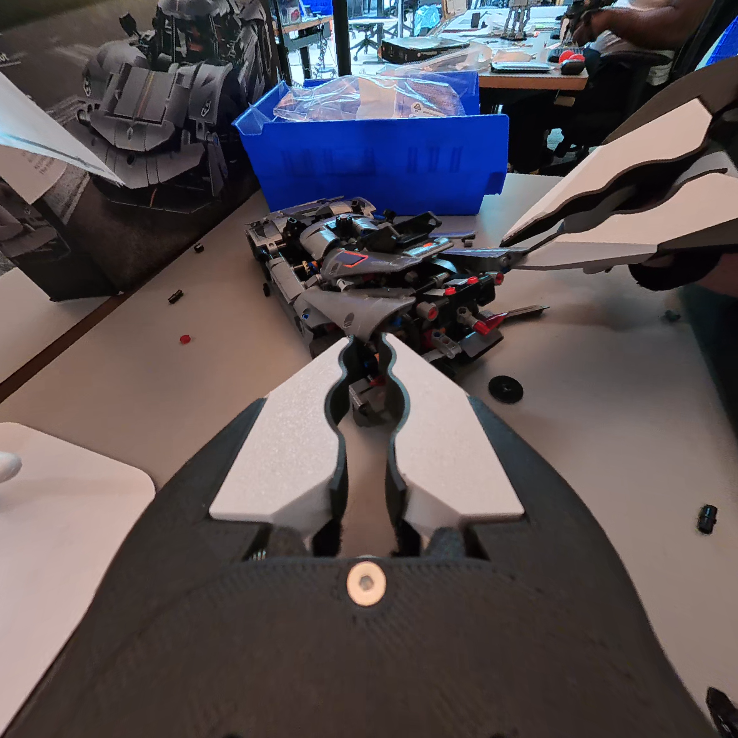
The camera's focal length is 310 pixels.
Please tell me the depth of the blue plastic bin located at x=371, y=160 as seen from the camera. In centimetres, please.
34.0

How much further away from here is pixel x=661, y=31 than pixel x=150, y=65? In centimetres, please.
80.9

From where this photo was taken, how far away is the grey-and-black lego car model located at x=359, y=271? In centimetres, please.
17.0

Which is nearer in depth, pixel x=302, y=474 or pixel x=580, y=49?
pixel x=302, y=474

